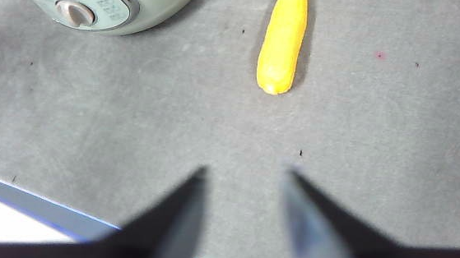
> Sweeping a vertical line from the image's left edge toward its right, would it reach the yellow corn at (287, 25) before the knob at (76, 15)?
No
> Suppose you stand behind the camera facing the same way. Which shoulder, left or right, is the knob at (76, 15) farther from?
Right
